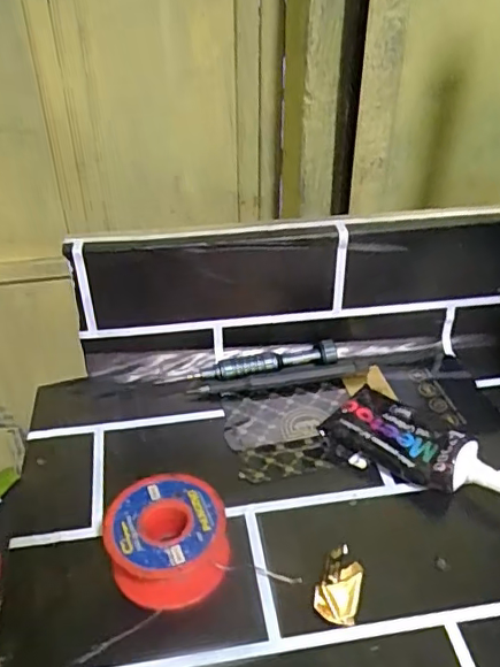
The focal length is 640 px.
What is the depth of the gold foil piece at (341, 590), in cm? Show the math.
Edges: (347, 544), (330, 624)
Actual size ≈ 3.6 cm
Size in pixels = sqrt((347 - 330)^2 + (624 - 544)^2) = 82 px
Depth = focal length * actual size / size in pixels = 640 * 3.6 / 82 = 28.1 cm
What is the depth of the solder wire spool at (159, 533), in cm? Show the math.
Edges: (165, 473), (165, 611)
Actual size ≈ 6.3 cm
Size in pixels = 611 - 473 = 138 px
Depth = focal length * actual size / size in pixels = 640 * 6.3 / 138 = 29.2 cm
